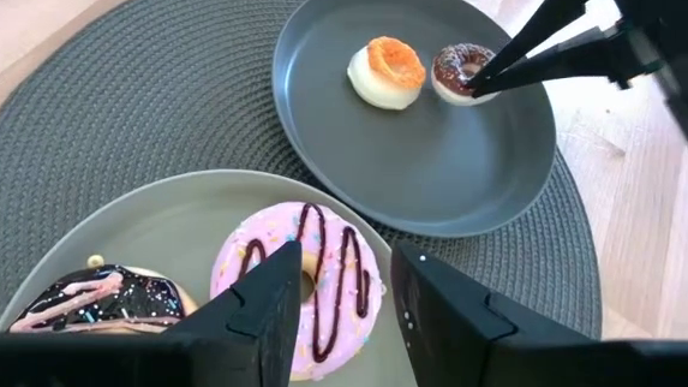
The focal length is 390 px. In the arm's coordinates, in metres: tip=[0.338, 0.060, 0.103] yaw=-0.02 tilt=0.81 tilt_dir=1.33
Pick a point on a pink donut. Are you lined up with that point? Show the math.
Pink donut: at (312, 286)
Spot straight below the gripper: (283, 314)
Error right in the picture ≈ 0.011 m
Error up in the picture ≈ 0.011 m
Picture right, in the arm's axes = (cos(yaw), sin(yaw)) = (cos(-0.02), sin(-0.02)) = (1.000, -0.020)
Picture up, in the arm's axes = (-sin(yaw), cos(yaw)) = (0.020, 1.000)
Move = error right * picture right + error up * picture up = 0.011 * (1.000, -0.020) + 0.011 * (0.020, 1.000) = (0.011, 0.011) m
Target = tip + move = (0.338, 0.060) + (0.011, 0.011) = (0.349, 0.071) m
Length of the move = sqrt(0.011^2 + 0.011^2) = 0.016 m
Lined up (within 0.02 m)? 0.016 < 0.02, so yes
